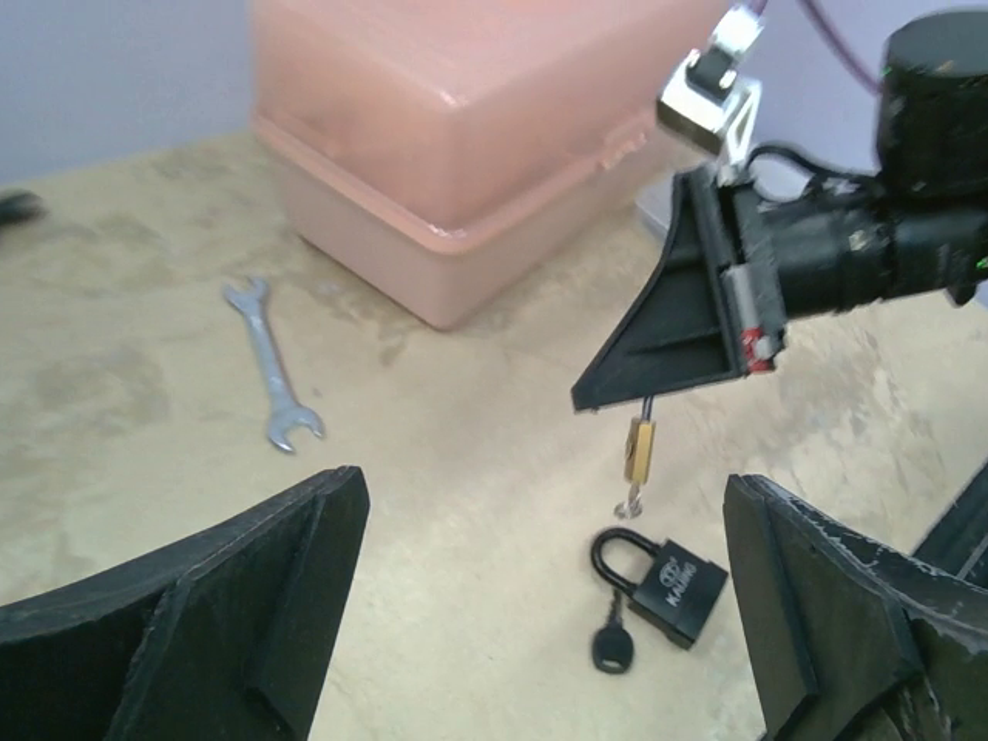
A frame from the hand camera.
[request] Using the wrist camera's axes, express the position of the padlock @ <675, 595> relative to the small key @ <610, 644> as left/right, up/down and forward/back distances.
[reply] Right by 0.041 metres, up by 0.028 metres, forward by 0.008 metres.
[request] Do you think the padlock is too wide for the gripper fingers if they open to 0.11 metres?
[reply] No.
